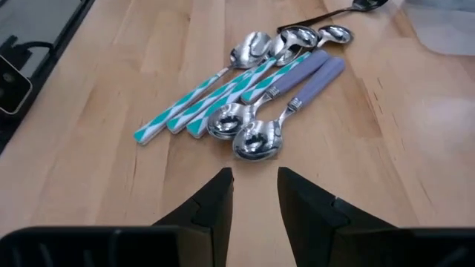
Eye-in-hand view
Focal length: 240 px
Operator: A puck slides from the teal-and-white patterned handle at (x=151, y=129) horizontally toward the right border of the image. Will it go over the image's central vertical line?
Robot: yes
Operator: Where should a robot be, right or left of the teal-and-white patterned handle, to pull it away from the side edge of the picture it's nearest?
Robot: right
